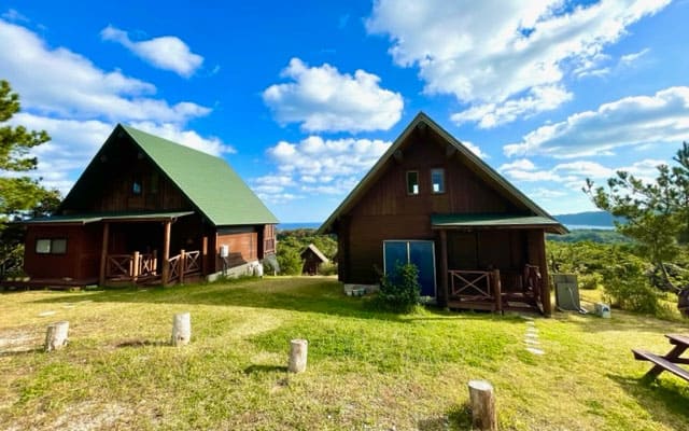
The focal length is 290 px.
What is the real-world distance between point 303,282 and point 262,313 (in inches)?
232

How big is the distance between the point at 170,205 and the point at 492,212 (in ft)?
47.8

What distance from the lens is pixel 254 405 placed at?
402 centimetres

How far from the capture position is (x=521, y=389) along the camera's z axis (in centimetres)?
452

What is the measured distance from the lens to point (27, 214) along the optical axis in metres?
16.3

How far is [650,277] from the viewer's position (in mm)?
12109

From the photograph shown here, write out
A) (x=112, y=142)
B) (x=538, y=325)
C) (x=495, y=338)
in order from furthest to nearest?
(x=112, y=142) > (x=538, y=325) > (x=495, y=338)

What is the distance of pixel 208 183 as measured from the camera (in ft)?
55.3

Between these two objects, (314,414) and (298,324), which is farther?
(298,324)

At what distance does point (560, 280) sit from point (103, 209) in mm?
20839

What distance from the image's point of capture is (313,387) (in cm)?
448

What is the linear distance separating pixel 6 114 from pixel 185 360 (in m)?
11.6

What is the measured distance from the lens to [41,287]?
1288cm

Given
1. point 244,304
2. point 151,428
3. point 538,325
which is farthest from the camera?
point 244,304

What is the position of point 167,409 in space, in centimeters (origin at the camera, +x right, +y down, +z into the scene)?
(-239, 262, 395)

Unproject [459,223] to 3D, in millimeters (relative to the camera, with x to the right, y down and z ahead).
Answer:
(3646, 257, 9305)

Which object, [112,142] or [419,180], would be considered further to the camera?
[112,142]

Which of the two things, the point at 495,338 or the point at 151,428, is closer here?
the point at 151,428

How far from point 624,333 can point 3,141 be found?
64.7 ft

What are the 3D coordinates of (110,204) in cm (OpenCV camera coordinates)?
(-1225, -59, 1530)

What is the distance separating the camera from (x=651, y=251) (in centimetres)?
1073

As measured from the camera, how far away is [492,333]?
23.2 ft

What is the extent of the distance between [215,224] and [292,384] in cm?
1044
